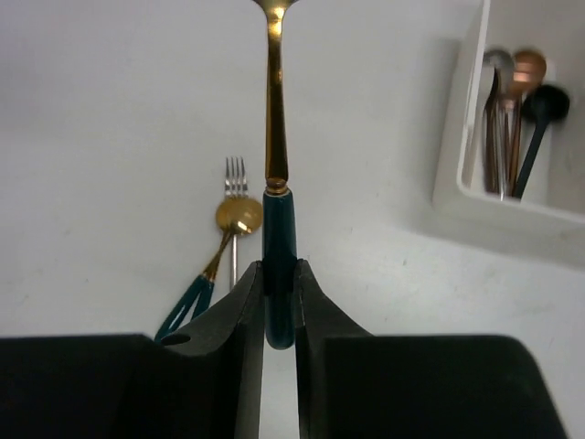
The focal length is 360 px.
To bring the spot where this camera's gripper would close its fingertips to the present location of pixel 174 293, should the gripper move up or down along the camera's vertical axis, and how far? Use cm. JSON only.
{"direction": "down", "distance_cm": 5.7}

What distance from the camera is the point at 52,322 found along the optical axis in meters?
0.38

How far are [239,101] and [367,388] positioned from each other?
46.2cm

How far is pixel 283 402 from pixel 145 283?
190 millimetres

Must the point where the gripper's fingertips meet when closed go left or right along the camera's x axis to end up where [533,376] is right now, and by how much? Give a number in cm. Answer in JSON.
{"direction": "right", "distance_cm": 2.6}

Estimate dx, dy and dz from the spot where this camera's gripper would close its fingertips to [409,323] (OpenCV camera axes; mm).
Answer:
(124, 86, 225)

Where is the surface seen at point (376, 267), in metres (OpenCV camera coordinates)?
(0.089, 0.049, 0.392)

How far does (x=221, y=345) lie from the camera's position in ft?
0.22

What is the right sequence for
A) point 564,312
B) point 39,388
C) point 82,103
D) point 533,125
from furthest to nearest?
point 82,103, point 533,125, point 564,312, point 39,388

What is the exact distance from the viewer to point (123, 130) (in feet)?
1.46

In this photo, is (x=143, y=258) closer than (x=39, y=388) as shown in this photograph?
No

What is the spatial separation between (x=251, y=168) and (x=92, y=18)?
32.6 cm

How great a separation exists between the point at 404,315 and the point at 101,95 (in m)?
0.45

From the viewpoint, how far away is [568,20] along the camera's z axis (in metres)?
0.41

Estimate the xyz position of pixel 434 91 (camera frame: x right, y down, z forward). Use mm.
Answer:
(178, -165, 455)

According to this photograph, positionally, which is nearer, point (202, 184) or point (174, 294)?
point (174, 294)

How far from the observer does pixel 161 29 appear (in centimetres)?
48.9

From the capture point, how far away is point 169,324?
37.2 cm

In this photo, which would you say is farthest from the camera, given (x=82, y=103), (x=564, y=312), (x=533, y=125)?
(x=82, y=103)

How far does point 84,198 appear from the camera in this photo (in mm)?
419

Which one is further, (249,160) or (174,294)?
(249,160)

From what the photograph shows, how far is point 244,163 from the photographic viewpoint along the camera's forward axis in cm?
43.0

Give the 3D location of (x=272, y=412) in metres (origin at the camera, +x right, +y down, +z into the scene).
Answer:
(-0.021, 0.187, 0.352)

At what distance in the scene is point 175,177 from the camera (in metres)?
0.42

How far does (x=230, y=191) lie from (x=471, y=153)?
0.29 meters

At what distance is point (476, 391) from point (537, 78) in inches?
20.52

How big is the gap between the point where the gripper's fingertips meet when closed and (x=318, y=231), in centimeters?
25.7
